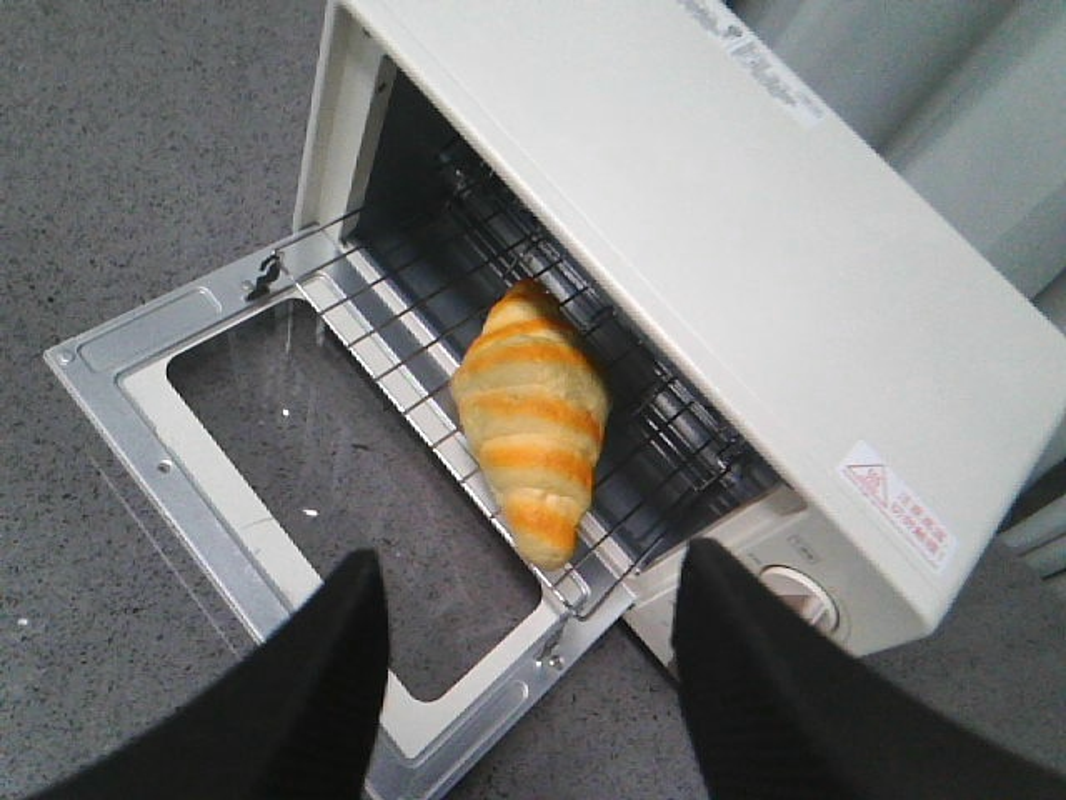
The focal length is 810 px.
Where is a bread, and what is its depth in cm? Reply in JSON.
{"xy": [527, 390], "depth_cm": 38.5}
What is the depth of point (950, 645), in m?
0.56
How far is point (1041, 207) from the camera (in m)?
0.51
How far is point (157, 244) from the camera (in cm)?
49.6
